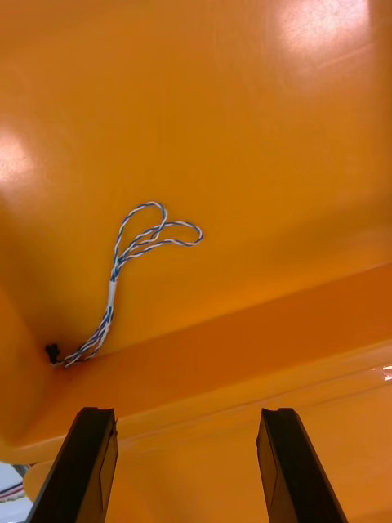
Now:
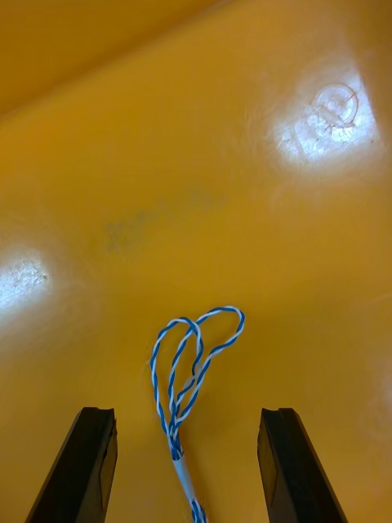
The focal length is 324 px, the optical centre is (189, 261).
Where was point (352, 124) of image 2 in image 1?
out of view
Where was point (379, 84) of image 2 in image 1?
out of view
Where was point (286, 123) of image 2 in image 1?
out of view
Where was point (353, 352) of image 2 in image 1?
[302, 109]
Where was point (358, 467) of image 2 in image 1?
[294, 201]
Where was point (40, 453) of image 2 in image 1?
[64, 179]
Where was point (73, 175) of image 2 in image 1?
out of view
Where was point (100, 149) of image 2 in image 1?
out of view
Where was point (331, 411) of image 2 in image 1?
[281, 156]
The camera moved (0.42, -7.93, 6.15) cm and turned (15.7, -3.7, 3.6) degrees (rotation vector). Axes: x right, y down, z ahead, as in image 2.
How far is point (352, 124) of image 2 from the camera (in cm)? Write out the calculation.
In image 1: out of view, so can't triangulate
Depth ≈ 12.9 cm
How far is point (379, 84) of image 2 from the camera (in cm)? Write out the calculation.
In image 1: out of view, so can't triangulate
Depth ≈ 12.7 cm
